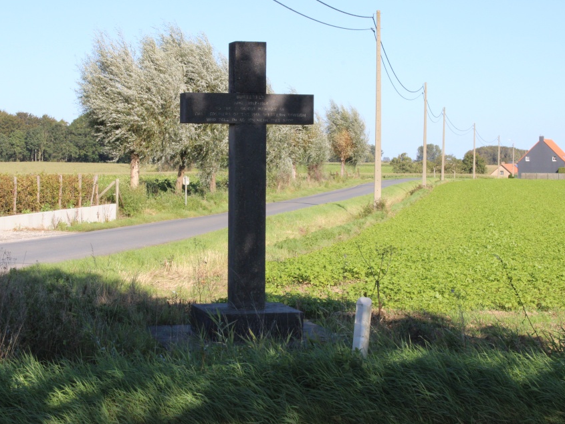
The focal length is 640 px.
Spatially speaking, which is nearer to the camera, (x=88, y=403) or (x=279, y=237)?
(x=88, y=403)

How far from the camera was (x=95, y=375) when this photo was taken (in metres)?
4.68

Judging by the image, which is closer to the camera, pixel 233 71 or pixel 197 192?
pixel 233 71

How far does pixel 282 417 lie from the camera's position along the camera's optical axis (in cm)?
404

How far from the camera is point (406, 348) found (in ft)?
16.2

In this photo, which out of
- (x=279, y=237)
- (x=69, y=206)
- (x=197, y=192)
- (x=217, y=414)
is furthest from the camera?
(x=197, y=192)

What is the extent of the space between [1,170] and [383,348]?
193 ft

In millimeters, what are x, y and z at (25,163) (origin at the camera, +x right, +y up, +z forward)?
(-30551, 5757, 76878)

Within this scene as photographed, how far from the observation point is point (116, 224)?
987 inches

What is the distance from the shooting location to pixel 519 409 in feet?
13.2

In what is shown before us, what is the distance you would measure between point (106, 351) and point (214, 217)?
24.2 metres

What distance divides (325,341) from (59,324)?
2702 mm

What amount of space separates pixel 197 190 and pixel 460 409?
3544cm

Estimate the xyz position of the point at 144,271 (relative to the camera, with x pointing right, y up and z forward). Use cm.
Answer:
(-268, -116, 1250)

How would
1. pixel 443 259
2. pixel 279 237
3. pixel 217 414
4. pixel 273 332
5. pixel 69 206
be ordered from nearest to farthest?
pixel 217 414
pixel 273 332
pixel 443 259
pixel 279 237
pixel 69 206

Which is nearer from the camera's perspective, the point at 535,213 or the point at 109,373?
the point at 109,373

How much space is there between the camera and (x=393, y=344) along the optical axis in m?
5.35

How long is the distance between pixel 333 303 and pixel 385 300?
98 cm

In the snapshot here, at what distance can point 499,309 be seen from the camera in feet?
30.7

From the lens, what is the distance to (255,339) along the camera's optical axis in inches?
212

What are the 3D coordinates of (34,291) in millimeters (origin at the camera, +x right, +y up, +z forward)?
(-3088, -986, 8069)

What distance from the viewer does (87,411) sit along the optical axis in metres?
4.16

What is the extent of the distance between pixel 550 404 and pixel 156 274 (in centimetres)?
943
